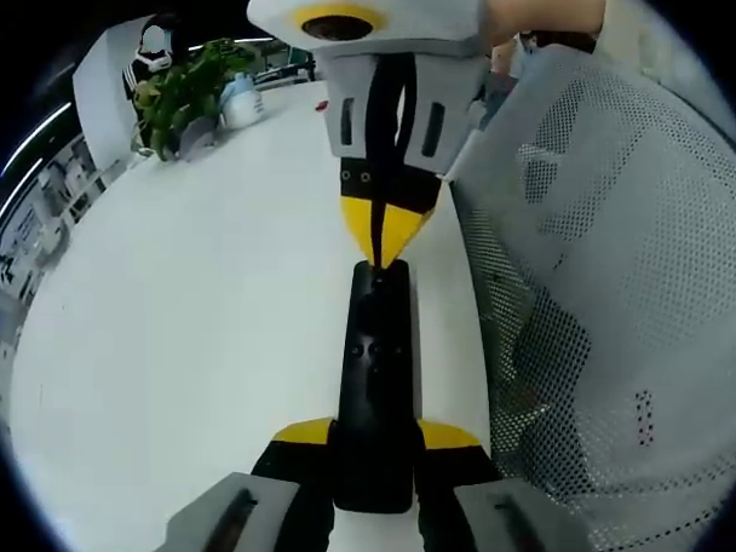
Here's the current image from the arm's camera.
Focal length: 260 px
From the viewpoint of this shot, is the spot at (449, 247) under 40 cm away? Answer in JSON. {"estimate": true}
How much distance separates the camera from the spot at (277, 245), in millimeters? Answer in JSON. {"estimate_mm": 215}
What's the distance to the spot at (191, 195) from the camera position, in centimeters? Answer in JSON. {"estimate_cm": 30.6}
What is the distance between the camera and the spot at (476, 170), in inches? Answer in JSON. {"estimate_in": 9.1}
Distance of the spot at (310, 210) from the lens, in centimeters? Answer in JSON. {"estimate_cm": 24.6}
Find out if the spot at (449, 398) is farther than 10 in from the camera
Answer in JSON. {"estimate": false}
